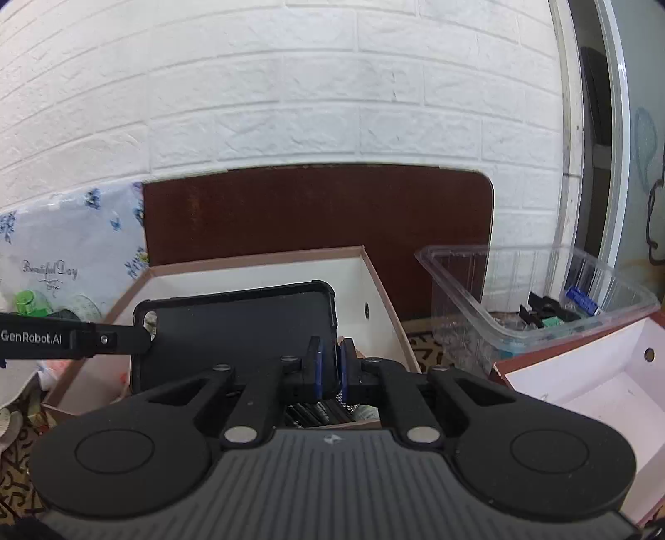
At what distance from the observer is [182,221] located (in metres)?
0.374

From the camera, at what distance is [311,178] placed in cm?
37.2

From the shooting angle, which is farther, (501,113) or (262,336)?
(501,113)

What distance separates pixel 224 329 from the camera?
159 mm

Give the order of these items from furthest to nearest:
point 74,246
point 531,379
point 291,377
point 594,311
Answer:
point 74,246 → point 594,311 → point 531,379 → point 291,377

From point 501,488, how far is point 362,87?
0.442 m

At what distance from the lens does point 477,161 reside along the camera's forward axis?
1.389 ft

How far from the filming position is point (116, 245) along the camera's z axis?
1.215ft

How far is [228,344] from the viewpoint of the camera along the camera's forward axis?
6.08 inches

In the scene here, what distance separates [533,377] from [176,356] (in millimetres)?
285

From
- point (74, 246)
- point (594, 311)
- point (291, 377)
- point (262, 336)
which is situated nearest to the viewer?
point (291, 377)

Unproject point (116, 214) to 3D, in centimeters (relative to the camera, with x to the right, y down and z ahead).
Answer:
(-31.2, -8.4, 35.5)

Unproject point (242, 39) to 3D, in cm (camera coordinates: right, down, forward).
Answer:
(-12.8, -32.3, 32.1)

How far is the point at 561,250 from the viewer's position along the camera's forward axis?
0.439 meters

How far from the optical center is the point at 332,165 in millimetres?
369

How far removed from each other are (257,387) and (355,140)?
0.387m

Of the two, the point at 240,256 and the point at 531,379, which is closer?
the point at 531,379

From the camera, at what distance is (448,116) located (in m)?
0.394

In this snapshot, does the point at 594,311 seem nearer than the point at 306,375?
No

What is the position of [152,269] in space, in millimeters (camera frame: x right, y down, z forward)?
(-255, -6, 378)

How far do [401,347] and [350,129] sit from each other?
0.984 feet

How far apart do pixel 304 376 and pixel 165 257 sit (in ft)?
1.228

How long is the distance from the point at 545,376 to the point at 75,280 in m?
0.658
